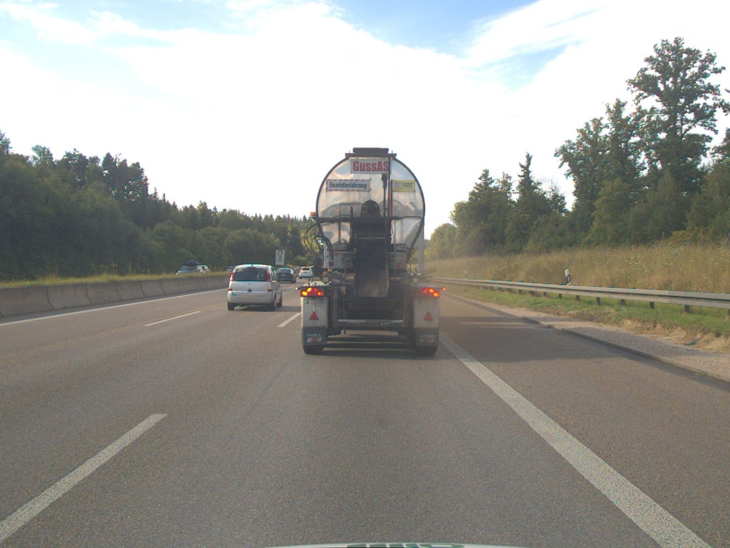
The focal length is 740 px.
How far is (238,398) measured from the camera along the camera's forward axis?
856 cm

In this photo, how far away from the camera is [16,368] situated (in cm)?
1096

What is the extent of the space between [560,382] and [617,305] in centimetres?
1253

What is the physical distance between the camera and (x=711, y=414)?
7.88 metres

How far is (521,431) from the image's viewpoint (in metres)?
6.92

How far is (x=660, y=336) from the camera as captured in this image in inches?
649

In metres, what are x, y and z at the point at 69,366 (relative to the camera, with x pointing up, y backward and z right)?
(-1.34, -11.16, -4.46)

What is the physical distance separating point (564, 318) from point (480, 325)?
449cm

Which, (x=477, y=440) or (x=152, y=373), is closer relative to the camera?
(x=477, y=440)

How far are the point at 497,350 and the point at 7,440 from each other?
9370 millimetres

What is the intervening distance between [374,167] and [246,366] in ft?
13.9

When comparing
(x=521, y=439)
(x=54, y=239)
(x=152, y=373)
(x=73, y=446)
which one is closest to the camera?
(x=73, y=446)

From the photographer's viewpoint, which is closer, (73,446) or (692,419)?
(73,446)

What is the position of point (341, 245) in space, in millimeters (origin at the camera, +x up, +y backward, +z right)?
(480, -13045, -421)

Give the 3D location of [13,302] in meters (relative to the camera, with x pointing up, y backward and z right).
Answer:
(-0.83, -22.19, -10.59)

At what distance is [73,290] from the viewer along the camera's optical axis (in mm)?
26791

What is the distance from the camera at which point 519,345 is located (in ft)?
48.7

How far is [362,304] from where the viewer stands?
1265 centimetres

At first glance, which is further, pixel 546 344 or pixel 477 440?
pixel 546 344

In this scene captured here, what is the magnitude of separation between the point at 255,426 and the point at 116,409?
1.76 metres

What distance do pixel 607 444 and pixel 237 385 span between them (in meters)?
4.87

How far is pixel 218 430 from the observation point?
6.94 meters

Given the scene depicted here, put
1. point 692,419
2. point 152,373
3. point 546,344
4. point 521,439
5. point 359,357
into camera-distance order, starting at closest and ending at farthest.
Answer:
point 521,439 → point 692,419 → point 152,373 → point 359,357 → point 546,344
